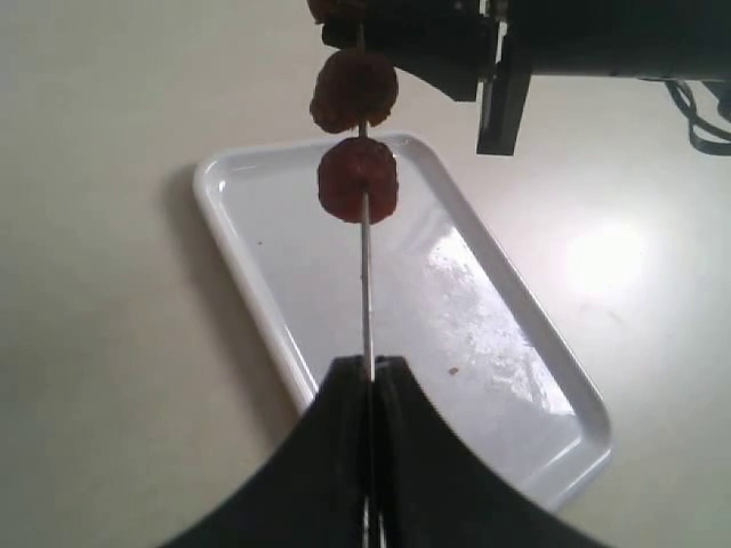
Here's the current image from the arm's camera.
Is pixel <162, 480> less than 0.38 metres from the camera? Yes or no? yes
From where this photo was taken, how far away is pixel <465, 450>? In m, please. 0.081
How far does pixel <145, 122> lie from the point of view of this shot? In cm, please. 32.7
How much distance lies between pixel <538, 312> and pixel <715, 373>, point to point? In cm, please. 18.1
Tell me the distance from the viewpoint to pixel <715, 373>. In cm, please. 44.5
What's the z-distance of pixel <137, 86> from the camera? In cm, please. 33.9
